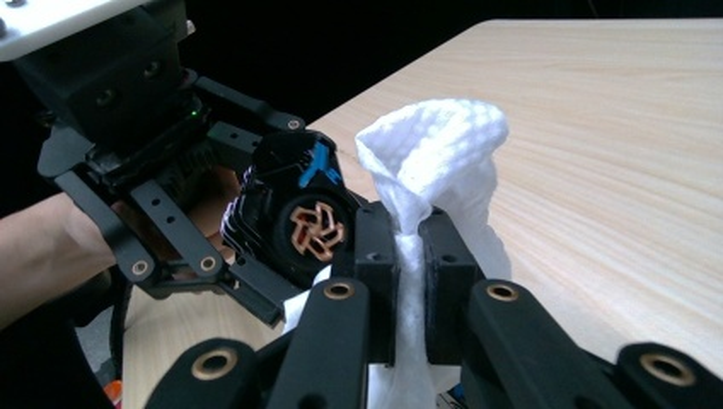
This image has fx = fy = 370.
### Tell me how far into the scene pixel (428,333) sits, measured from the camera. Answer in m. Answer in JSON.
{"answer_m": 0.079}

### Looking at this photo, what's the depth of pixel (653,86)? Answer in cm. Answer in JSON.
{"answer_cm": 30.5}

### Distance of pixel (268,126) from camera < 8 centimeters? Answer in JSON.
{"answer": false}

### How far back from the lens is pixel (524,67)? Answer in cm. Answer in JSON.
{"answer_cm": 41.3}

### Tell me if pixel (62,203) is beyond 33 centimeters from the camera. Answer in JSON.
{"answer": false}

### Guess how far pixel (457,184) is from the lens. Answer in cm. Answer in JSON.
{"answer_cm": 11.0}

